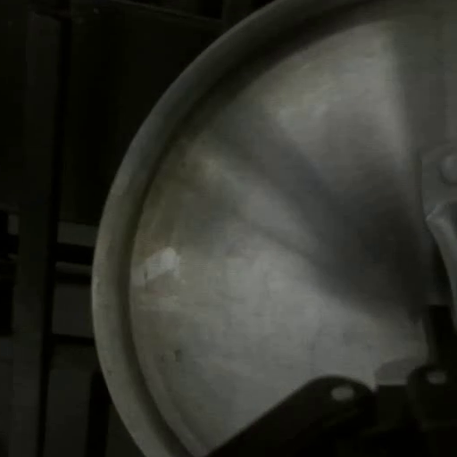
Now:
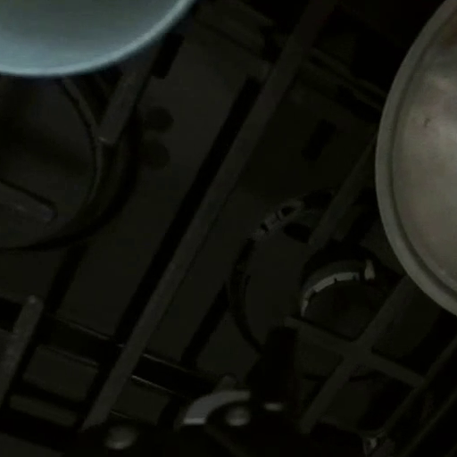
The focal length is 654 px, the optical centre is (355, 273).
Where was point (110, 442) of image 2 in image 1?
on the gripper
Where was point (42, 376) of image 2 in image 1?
out of view
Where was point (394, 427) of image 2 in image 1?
out of view
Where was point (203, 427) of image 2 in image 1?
on the gripper
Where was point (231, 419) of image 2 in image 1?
on the gripper
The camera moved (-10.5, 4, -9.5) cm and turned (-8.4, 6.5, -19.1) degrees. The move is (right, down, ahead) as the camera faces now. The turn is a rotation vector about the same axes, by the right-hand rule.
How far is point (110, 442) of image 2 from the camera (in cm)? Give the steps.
In image 1: it moves with the camera, so can't triangulate
Depth by eye ≈ 10.5 cm
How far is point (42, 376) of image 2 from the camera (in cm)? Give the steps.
In image 1: out of view, so can't triangulate
Depth by eye ≈ 37.8 cm
